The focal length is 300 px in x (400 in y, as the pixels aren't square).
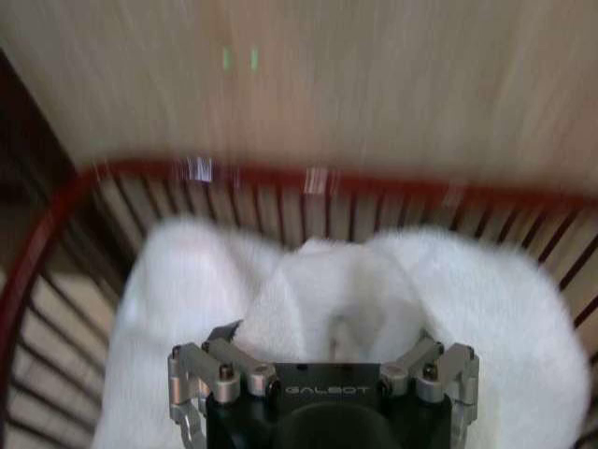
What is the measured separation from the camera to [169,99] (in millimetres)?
212

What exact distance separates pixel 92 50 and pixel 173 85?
0.054 metres

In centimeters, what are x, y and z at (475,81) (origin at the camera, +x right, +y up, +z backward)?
(10.4, 6.7, -18.1)

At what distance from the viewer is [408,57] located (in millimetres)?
180

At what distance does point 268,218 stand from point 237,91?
7.6 cm

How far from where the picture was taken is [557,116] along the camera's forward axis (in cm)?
18.1

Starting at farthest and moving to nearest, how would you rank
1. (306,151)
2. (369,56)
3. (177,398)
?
(306,151)
(369,56)
(177,398)

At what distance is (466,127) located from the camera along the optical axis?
0.197 meters

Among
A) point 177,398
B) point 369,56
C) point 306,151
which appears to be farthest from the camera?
point 306,151

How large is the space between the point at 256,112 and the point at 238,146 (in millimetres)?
27

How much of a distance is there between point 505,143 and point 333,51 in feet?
0.400

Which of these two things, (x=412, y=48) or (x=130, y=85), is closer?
(x=412, y=48)

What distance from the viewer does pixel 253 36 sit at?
183mm

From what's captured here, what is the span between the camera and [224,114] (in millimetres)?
214

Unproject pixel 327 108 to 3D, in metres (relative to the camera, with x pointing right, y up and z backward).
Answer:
(0.017, 0.061, -0.202)

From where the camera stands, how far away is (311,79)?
0.635 feet

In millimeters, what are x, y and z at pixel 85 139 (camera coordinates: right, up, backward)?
(-173, 54, -239)

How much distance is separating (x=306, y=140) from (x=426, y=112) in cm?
8.1

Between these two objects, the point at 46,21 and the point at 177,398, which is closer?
the point at 177,398

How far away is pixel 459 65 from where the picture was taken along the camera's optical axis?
178 millimetres

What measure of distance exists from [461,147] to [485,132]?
1.5 centimetres

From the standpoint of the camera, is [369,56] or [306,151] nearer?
[369,56]

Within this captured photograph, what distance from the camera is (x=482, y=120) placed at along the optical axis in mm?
192
